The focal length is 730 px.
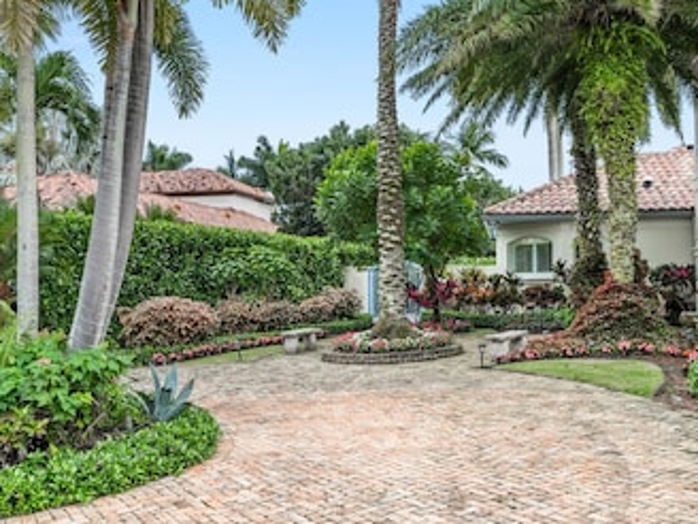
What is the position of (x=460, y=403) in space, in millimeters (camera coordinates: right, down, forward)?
(1504, 1902, 9693)

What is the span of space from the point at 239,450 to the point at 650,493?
394 centimetres

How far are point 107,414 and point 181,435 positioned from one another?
2.52 feet

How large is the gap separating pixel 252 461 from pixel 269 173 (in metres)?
43.5

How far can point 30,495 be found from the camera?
5.67 meters

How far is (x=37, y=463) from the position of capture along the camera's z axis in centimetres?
612

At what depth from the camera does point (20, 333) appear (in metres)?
8.08

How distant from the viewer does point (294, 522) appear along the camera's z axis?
5.25 m

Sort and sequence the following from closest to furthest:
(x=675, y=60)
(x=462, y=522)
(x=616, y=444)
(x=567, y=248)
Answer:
(x=462, y=522)
(x=616, y=444)
(x=675, y=60)
(x=567, y=248)

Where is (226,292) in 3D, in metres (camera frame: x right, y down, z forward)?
(-3.25, 0.84, 19.63)

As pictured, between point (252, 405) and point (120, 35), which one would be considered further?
point (252, 405)

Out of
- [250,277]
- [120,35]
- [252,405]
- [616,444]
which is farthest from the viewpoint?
[250,277]

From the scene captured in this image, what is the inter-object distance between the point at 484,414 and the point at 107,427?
4356 mm

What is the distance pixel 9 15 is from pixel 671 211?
65.1 feet

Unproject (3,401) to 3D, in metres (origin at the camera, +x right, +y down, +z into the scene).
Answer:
(-2.92, 1.18, 6.24)

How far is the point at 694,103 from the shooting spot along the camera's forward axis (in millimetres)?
17656

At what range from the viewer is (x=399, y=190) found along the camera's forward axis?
16035mm

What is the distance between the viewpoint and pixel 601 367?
11.9m

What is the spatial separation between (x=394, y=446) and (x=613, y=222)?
8.56 metres

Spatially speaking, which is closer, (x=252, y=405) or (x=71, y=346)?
(x=71, y=346)

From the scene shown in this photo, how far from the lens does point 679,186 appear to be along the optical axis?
78.9 ft

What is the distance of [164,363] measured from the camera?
1522cm

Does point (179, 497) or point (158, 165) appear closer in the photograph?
point (179, 497)
